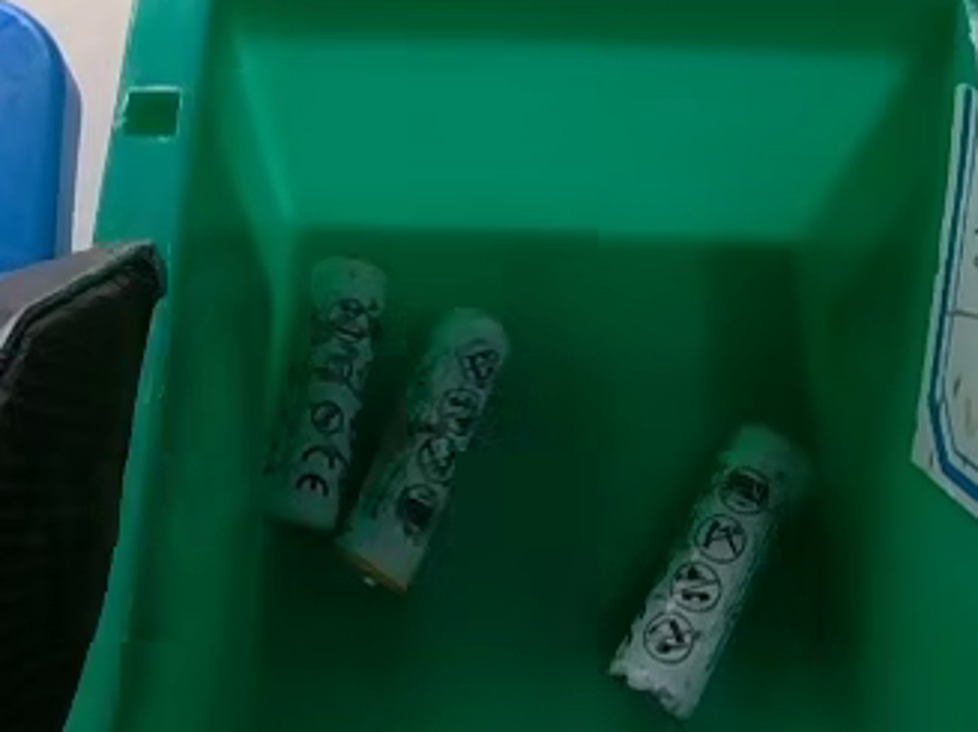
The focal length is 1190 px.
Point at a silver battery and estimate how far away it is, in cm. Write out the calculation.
Location: (668, 652)
Endpoints: (649, 693), (778, 436)
Apparent span = √((778 - 649)² + (693 - 436)²) = 288 px
Real span ≈ 4.6 cm
Distance = focal length × real span / apparent span = 1190 × 4.6 / 288 = 19.0 cm
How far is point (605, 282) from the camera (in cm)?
21.7
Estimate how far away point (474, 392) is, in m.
0.200
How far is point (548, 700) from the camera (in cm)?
18.7
